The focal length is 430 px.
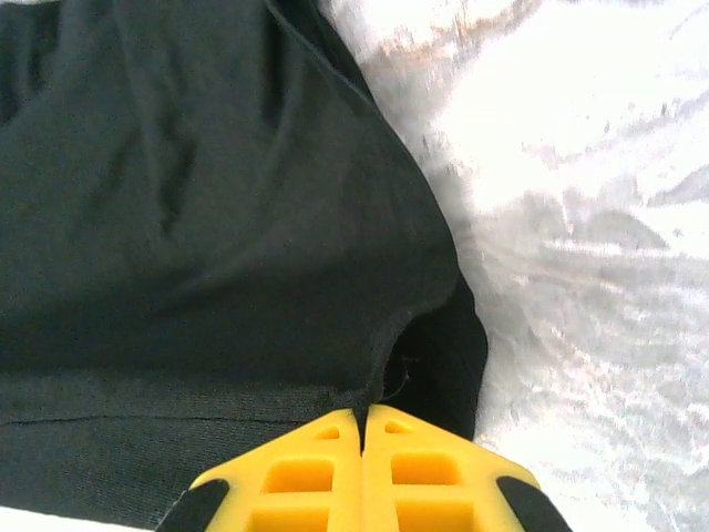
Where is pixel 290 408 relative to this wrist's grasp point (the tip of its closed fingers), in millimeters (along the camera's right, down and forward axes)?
(-30, 27, 96)

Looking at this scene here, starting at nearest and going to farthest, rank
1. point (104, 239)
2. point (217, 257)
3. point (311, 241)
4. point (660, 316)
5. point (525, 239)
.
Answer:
point (660, 316) < point (525, 239) < point (311, 241) < point (217, 257) < point (104, 239)

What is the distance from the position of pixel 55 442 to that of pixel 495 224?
9.59 inches

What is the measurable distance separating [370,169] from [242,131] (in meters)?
0.081

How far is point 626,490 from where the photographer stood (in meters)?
0.143

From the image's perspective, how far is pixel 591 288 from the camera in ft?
0.500

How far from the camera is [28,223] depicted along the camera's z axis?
28.5cm

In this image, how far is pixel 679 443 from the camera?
137 mm

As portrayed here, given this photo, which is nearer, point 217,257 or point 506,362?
point 506,362

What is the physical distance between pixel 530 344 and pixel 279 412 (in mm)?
109

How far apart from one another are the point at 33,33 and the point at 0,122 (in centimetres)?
7.0

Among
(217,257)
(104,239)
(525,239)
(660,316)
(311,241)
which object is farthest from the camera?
(104,239)

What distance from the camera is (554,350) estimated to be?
0.157m

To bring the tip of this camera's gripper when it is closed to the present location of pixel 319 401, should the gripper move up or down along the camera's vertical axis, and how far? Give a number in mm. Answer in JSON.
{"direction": "down", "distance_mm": 23}

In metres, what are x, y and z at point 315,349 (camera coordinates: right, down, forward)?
(-0.019, 0.038, 0.199)

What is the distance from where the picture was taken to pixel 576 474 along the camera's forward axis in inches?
5.93

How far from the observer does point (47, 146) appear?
292mm

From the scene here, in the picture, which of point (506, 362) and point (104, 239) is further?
point (104, 239)

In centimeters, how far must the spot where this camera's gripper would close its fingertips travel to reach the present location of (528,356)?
9.3

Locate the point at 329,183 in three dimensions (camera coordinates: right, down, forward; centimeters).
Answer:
(-1.2, -3.9, 20.4)

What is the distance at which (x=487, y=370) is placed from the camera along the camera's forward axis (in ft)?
0.554

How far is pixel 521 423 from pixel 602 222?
0.079m

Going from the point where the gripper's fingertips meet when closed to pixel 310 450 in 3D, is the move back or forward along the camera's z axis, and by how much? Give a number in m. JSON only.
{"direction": "back", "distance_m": 0.021}

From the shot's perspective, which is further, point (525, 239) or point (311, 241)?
point (311, 241)

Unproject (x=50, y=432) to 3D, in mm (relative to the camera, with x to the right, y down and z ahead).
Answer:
(-162, 88, 227)

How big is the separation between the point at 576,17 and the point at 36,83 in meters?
0.353

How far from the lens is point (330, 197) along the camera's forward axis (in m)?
0.202
